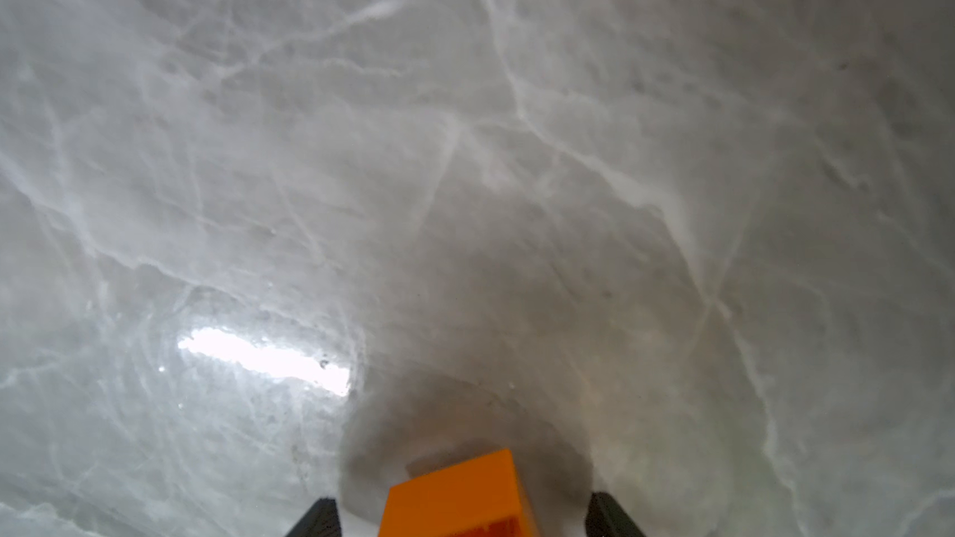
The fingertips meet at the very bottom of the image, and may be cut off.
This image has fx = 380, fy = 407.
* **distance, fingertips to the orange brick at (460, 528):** 0.7 inches
